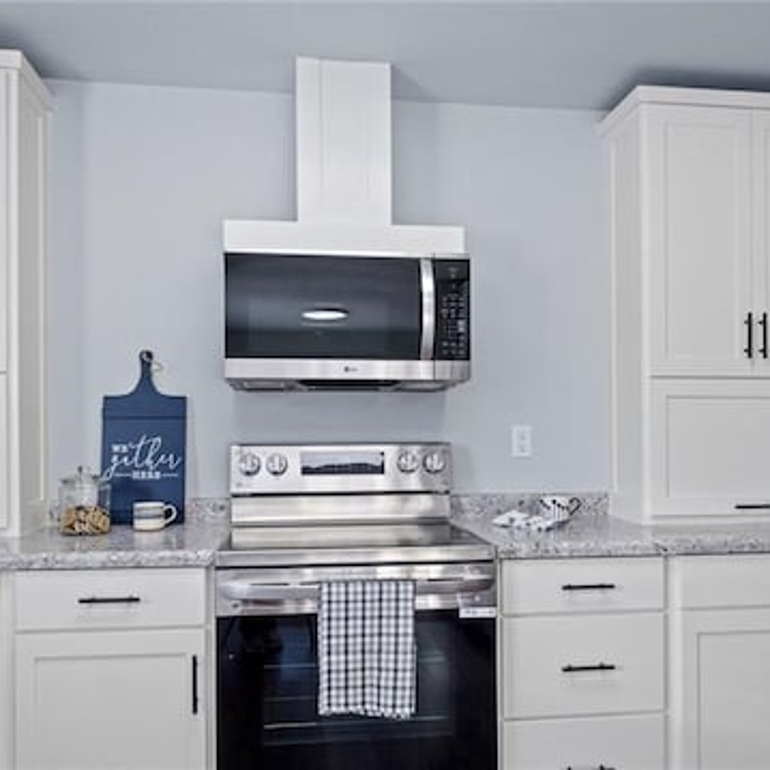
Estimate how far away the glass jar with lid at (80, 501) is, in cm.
237.9
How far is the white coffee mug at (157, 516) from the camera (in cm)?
241.4
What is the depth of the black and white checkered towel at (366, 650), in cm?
199.8
